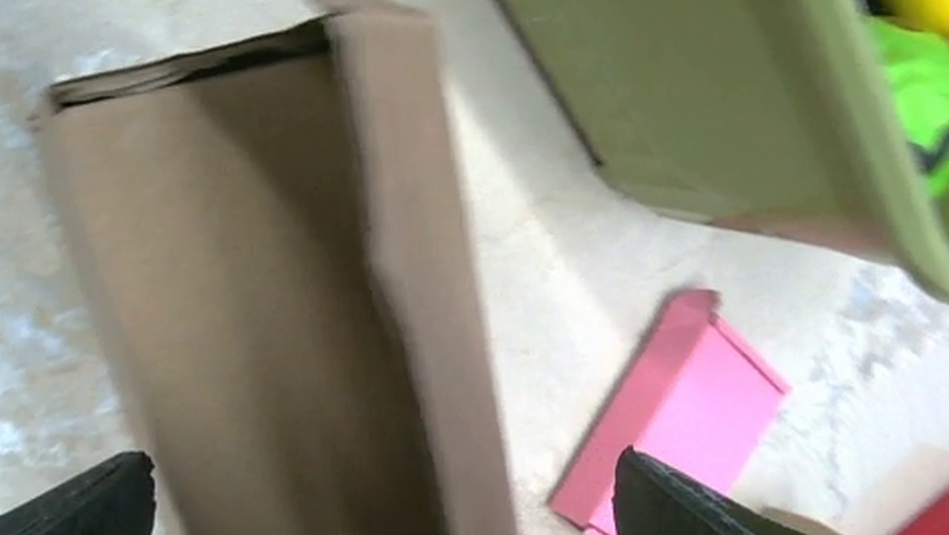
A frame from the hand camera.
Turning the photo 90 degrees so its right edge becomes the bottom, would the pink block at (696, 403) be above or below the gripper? below
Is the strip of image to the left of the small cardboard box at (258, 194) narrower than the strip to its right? yes
